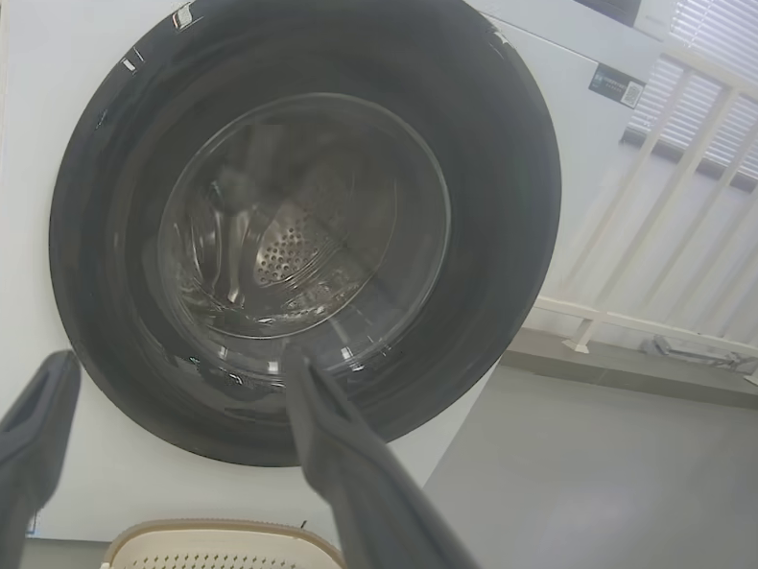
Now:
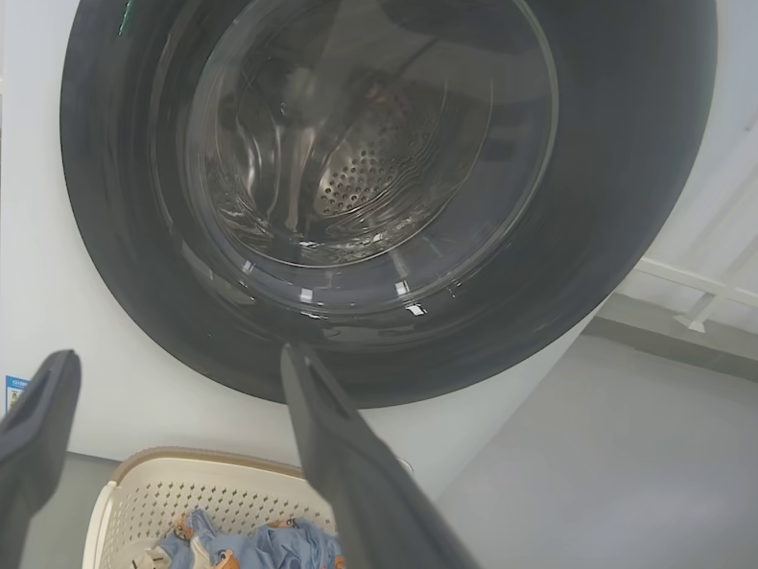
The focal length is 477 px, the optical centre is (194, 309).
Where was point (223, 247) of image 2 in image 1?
[186, 324]
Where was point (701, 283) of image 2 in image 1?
[579, 311]
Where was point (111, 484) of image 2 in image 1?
[105, 565]
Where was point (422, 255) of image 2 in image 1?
[356, 323]
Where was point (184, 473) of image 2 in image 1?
[167, 544]
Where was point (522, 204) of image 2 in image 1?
[433, 274]
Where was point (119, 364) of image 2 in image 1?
[96, 444]
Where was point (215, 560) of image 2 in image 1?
out of view
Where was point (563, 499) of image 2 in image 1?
[499, 519]
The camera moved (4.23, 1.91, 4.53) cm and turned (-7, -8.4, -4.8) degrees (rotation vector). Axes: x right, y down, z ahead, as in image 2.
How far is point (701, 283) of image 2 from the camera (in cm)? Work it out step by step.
Same point in image 1: (579, 311)
Lens distortion: too large to triangulate
Depth ~ 138.1 cm
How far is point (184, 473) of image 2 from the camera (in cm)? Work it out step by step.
Same point in image 1: (167, 544)
Lens distortion: small
Without the rotation = (167, 544) rotated by (7, 8.4, 4.8) degrees = (220, 475)
Shift in x = 220 - 184 = 36 px
Pixels from centre = 220 - 194 = 26 px
Depth = (focal length * move right - pixels from centre * move ahead) / shift = (477 * 4.23 - 26 * 4.53) / 36 = (2017.71 - 117.78) / 36 = 1899.93 / 36 = 52.8 cm
